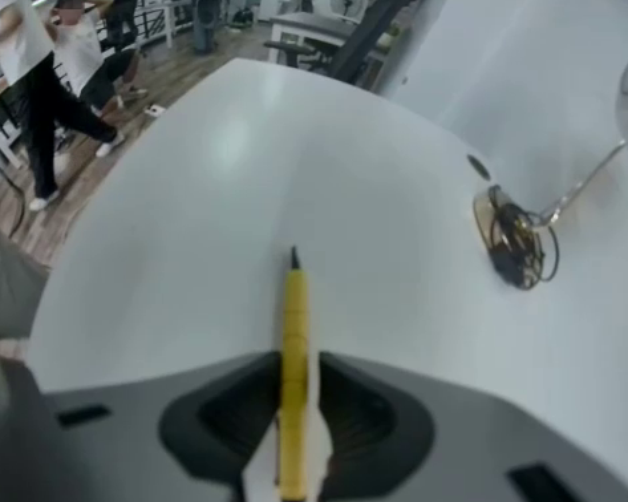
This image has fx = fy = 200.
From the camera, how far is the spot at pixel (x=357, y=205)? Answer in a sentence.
Along the camera's viewing axis, the spot at pixel (x=357, y=205) is 182 millimeters out.
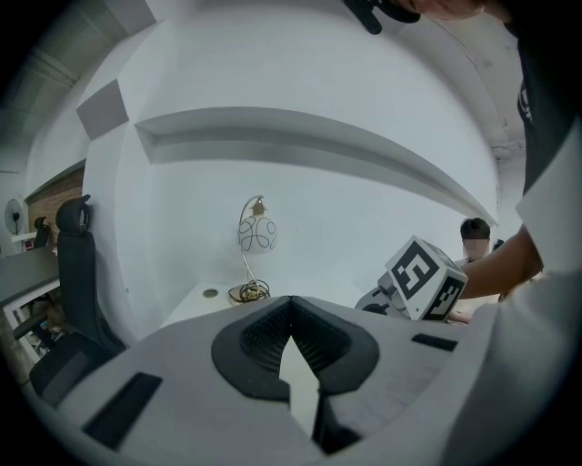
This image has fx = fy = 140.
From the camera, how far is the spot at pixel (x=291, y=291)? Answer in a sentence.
Along the camera's viewing axis, the spot at pixel (x=291, y=291) is 628 millimeters out.
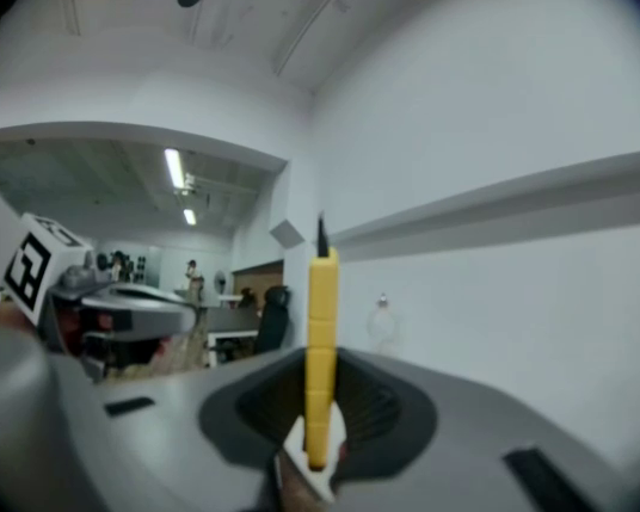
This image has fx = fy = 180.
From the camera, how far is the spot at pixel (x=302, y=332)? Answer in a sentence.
Along the camera's viewing axis, the spot at pixel (x=302, y=332) is 1114 millimeters out.
